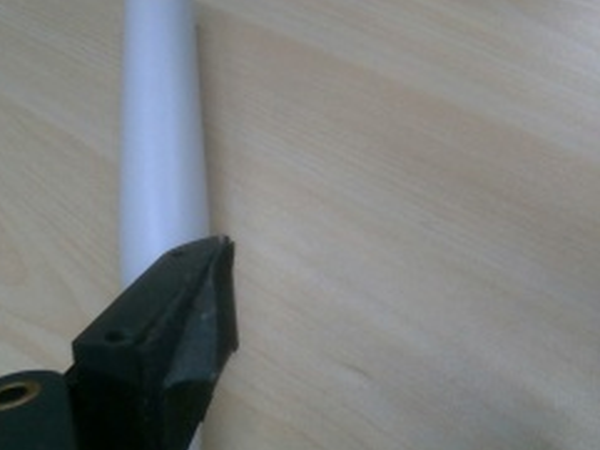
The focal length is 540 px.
**Question:** For this image, is pixel (347, 142) less than 10 cm away from the camera? True or false?
**Answer:** false

**Question:** What's the range from the camera to pixel (322, 364) (centimeters)? Number only.
**Answer:** 14.7

**Question:** Could you estimate how far pixel (451, 128) is from the camera (centimeters)? Number only.
**Answer:** 18.6

**Question:** Depth of pixel (424, 399) from the viewer (centimeters)? Number only.
**Answer:** 13.7

**Question:** What's the distance to pixel (466, 426) from the camera position (centimeters)? Number only.
**Answer:** 13.1

**Question:** Give me the depth of pixel (519, 31). Give it in centimeters. Number only.
**Answer:** 20.8

**Question:** i need the depth for pixel (459, 396)
Give it in centimeters. Number only.
**Answer:** 13.6

